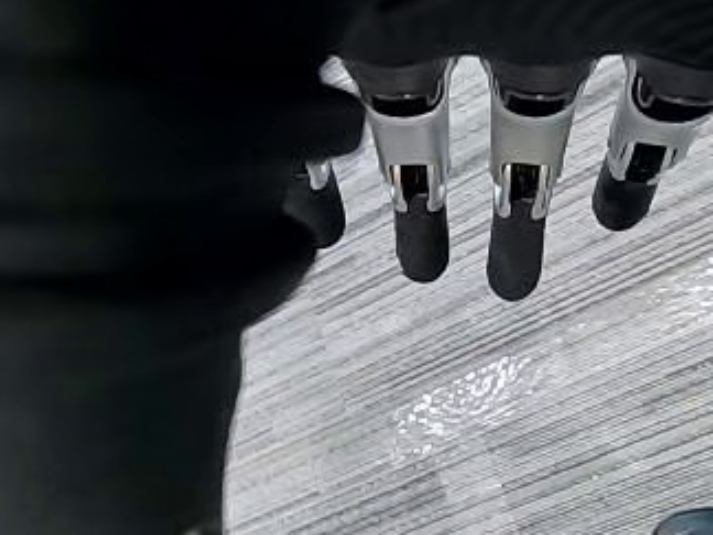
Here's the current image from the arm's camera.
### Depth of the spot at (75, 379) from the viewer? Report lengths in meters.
~0.050 m

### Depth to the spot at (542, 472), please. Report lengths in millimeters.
~535 mm

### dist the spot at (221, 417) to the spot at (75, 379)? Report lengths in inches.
~0.6 in

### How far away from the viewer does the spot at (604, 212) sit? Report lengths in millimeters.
~175 mm

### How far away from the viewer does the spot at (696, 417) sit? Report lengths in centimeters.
~48.5 cm

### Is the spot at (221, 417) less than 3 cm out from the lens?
nope

